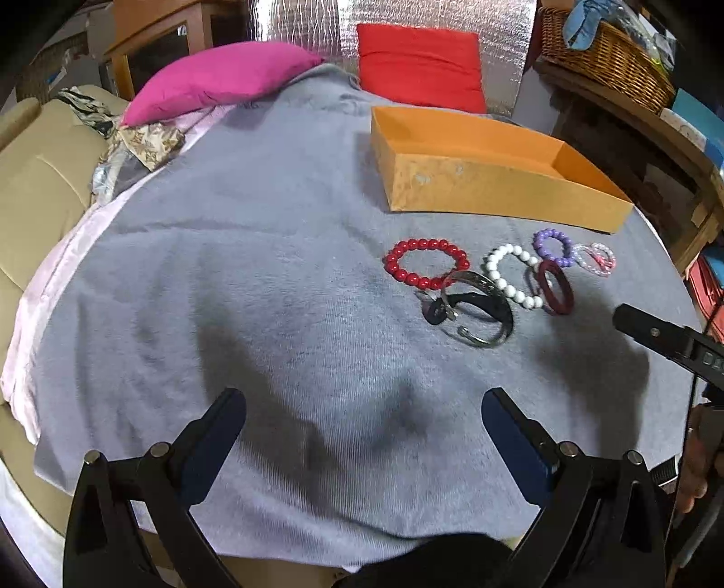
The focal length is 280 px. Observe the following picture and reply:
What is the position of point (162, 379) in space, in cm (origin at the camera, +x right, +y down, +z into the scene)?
(-14.6, 5.1, 16.1)

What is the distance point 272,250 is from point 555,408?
257mm

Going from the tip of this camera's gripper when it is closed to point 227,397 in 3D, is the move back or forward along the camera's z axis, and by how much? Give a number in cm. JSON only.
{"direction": "back", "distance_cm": 3.8}

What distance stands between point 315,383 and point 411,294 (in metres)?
0.095

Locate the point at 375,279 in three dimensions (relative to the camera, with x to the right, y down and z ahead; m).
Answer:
(0.011, -0.024, 0.212)

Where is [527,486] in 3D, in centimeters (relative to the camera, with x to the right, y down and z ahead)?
(5.2, 5.5, 6.2)

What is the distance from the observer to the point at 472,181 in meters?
0.229

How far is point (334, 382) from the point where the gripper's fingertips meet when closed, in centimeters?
4.1

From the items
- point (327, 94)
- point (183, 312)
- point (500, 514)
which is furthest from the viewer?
point (327, 94)

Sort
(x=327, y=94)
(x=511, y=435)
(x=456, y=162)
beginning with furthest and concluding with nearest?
(x=327, y=94)
(x=456, y=162)
(x=511, y=435)

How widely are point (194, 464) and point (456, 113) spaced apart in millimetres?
475

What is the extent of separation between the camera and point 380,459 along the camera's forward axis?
0.145 meters

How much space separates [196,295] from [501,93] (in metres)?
1.160

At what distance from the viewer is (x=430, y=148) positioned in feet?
1.186

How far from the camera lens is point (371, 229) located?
9.70 inches

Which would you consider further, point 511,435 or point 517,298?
point 517,298

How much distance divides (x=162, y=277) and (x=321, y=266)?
0.154 m

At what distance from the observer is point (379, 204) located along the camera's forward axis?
271 mm

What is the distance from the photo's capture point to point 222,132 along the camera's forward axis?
0.421 m

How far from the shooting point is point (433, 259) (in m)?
0.226

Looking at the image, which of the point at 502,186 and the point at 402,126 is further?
the point at 402,126

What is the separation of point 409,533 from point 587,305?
0.793ft

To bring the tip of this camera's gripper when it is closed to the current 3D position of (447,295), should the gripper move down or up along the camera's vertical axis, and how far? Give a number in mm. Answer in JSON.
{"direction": "up", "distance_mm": 46}

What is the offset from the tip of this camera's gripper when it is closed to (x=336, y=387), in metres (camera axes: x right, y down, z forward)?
(-0.015, 0.013, 0.035)

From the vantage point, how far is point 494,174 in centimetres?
22.0

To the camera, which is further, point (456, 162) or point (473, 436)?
point (456, 162)

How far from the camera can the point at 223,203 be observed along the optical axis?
0.274 meters
